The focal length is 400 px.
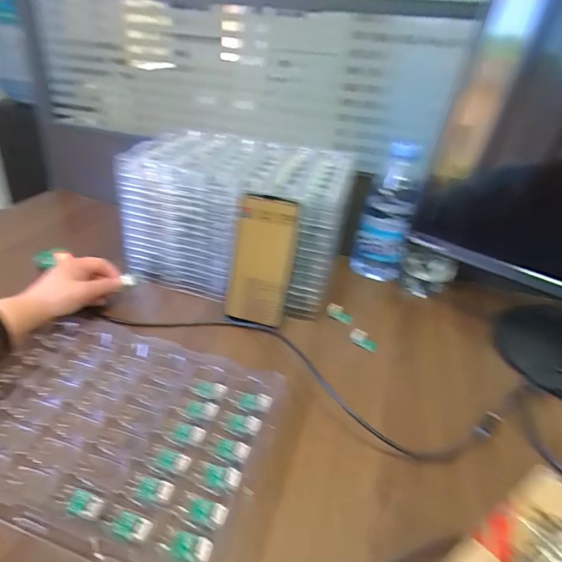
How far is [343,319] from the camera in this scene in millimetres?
544

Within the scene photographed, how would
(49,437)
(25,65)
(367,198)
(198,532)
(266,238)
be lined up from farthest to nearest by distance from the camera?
(25,65)
(367,198)
(266,238)
(49,437)
(198,532)

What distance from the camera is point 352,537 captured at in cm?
30.9

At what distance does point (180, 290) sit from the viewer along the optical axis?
55.4 centimetres

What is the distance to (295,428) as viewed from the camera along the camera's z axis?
0.370m

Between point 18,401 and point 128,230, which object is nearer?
point 18,401

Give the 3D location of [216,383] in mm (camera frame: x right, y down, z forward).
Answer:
(-68, 107, 399)

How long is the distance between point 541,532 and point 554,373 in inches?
11.01

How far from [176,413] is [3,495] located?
14.9cm

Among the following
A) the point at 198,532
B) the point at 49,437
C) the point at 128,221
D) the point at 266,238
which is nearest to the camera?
the point at 198,532

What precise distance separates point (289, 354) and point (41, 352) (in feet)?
0.892

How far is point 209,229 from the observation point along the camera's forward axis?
1.643 feet

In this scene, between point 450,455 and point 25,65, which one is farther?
point 25,65

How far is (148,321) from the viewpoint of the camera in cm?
48.3

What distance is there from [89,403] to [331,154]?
1.527ft

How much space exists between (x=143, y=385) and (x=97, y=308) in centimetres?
14.8

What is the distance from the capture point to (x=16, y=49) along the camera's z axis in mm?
1044

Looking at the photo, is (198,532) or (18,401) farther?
(18,401)

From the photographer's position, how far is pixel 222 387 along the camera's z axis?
1.295 ft

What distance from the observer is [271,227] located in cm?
46.2

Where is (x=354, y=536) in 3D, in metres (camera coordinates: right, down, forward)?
(0.058, 0.205, 0.310)

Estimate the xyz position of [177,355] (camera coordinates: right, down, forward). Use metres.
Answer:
(-0.116, 0.084, 0.425)

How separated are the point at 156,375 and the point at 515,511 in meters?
0.316
